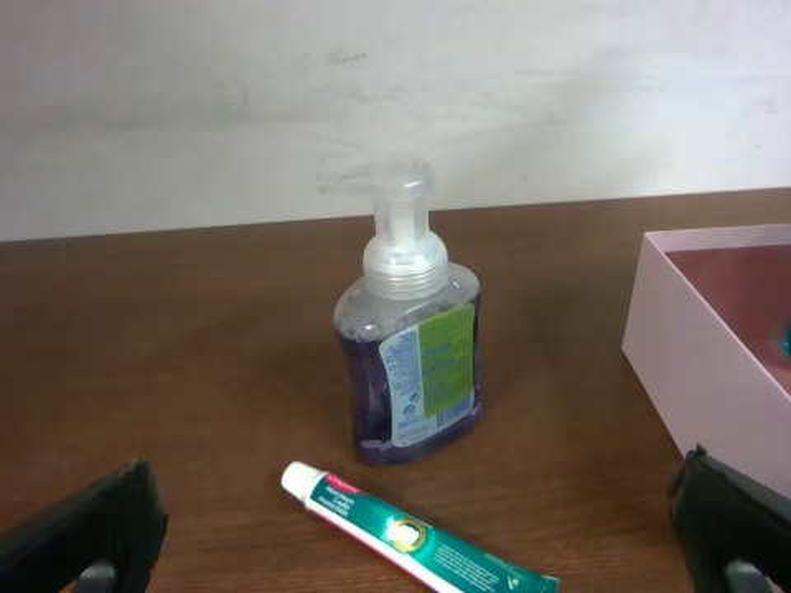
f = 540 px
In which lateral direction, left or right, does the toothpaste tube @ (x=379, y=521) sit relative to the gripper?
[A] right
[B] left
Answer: B
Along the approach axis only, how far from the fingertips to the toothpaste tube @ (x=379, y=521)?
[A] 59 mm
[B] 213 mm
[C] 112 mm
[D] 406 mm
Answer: C
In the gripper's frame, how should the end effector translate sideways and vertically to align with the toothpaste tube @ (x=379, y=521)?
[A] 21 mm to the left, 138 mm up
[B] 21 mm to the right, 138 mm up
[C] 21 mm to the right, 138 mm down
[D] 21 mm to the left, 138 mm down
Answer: D
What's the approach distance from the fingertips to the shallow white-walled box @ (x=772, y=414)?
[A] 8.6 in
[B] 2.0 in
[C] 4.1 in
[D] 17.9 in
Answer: C
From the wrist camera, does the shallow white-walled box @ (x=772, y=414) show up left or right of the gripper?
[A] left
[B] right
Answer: B
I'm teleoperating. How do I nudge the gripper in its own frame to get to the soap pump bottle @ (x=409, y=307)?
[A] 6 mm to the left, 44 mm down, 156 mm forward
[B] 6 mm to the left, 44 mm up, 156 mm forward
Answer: A
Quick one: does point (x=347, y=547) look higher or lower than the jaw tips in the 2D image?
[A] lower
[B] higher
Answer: A
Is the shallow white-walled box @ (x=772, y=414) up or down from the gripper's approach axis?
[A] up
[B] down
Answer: B
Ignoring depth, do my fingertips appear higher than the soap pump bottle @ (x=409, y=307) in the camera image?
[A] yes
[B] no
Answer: B
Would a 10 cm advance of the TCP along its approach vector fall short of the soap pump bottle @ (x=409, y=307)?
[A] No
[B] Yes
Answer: B
